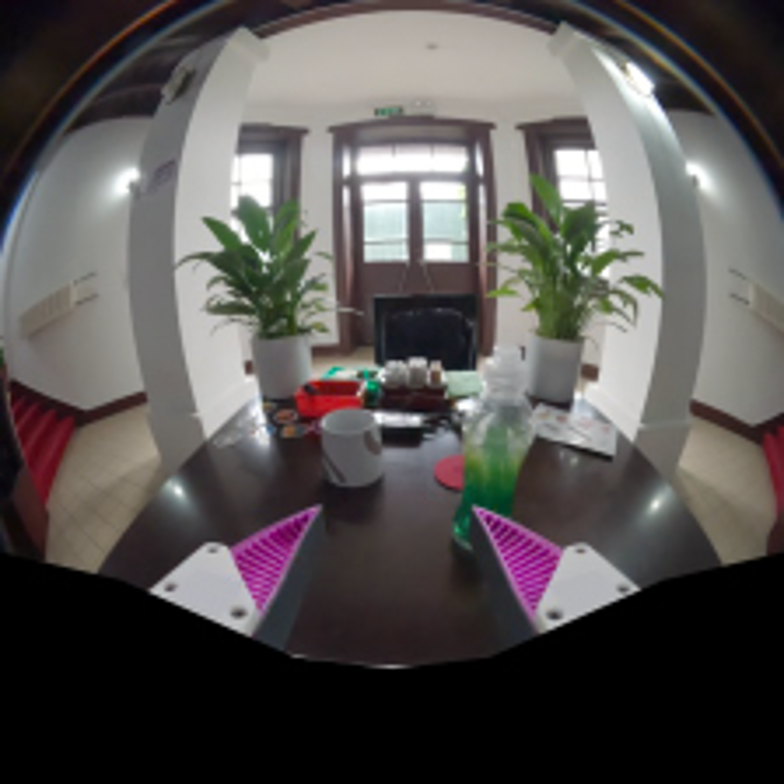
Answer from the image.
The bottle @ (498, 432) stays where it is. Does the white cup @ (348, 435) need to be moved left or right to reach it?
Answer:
right
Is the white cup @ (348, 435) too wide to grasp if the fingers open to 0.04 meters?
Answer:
Yes
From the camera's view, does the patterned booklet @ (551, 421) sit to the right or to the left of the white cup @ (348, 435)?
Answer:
right
